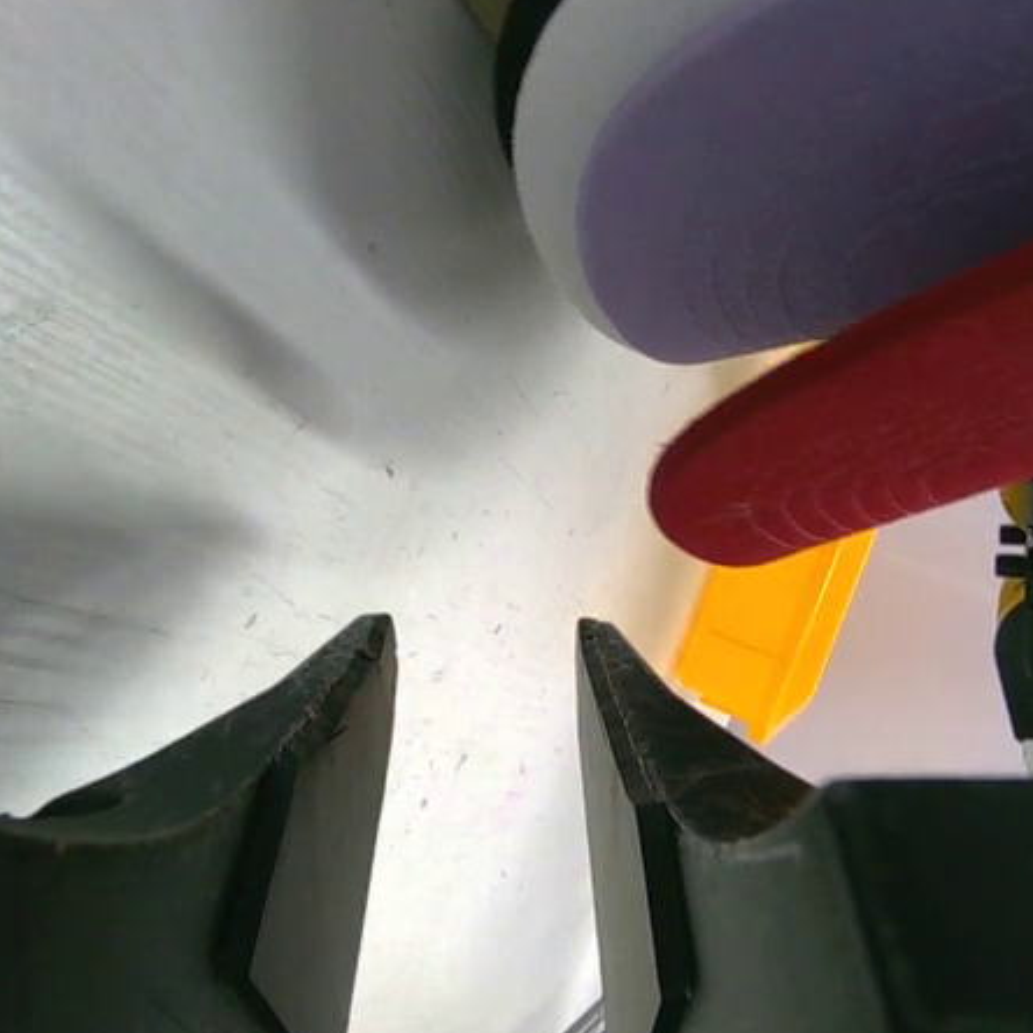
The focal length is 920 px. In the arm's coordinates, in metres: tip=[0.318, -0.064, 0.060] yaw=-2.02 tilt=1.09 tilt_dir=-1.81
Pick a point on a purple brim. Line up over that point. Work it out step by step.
Purple brim: at (908, 157)
Where the gripper would land: (269, 554)
Offset right in the picture ≈ 0.034 m
Offset up in the picture ≈ 0.073 m
Picture right, in the arm's axes = (cos(yaw), sin(yaw)) = (cos(-2.02), sin(-2.02)) = (-0.434, -0.901)
Picture up, in the arm's axes = (-sin(yaw), cos(yaw)) = (0.901, -0.434)
Move = offset right × picture right + offset up × picture up = 0.034 × (-0.434, -0.901) + 0.073 × (0.901, -0.434) = (0.051, -0.062) m
Target = tip + move = (0.318, -0.064) + (0.051, -0.062) = (0.369, -0.126) m
Distance to move = √(0.051² + (-0.062)²) = 0.080 m
Already lined up (within 0.02 m)? 0.080 ≥ 0.02, so no
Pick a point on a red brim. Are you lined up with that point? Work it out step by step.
Red brim: at (978, 366)
Where the gripper would land: (269, 554)
Offset right in the picture ≈ 0.017 m
Offset up in the picture ≈ 0.056 m
Picture right, in the arm's axes = (cos(yaw), sin(yaw)) = (cos(-2.02), sin(-2.02)) = (-0.434, -0.901)
Picture up, in the arm's axes = (-sin(yaw), cos(yaw)) = (0.901, -0.434)
Move = offset right × picture right + offset up × picture up = 0.017 × (-0.434, -0.901) + 0.056 × (0.901, -0.434) = (0.043, -0.040) m
Target = tip + move = (0.318, -0.064) + (0.043, -0.040) = (0.361, -0.104) m
Distance to move = √(0.043² + (-0.040)²) = 0.059 m
Lined up (within 0.02 m)? 0.059 ≥ 0.02, so no
